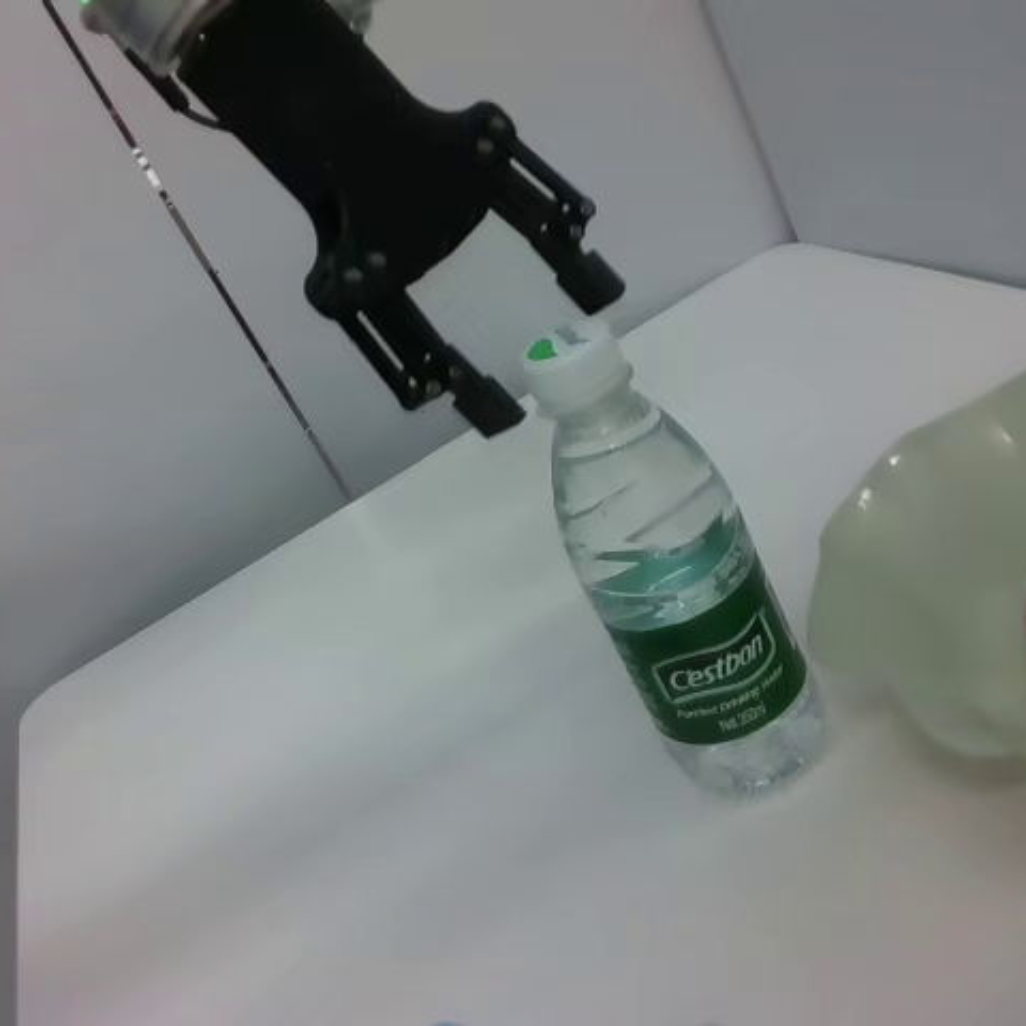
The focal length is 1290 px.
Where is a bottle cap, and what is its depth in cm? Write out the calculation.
Location: (578, 364)
Endpoints: (531, 388), (619, 344)
Size in the image = √((619 − 531)² + (388 − 344)²) = 98 px
Physical size ≈ 3.1 cm
Distance = focal length × physical size / size in the image = 1290 × 3.1 / 98 = 40.8 cm
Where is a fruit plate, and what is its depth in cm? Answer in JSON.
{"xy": [933, 543], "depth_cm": 49.0}
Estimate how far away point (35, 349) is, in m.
0.775
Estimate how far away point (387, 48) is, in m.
0.787
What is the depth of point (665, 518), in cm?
41.5
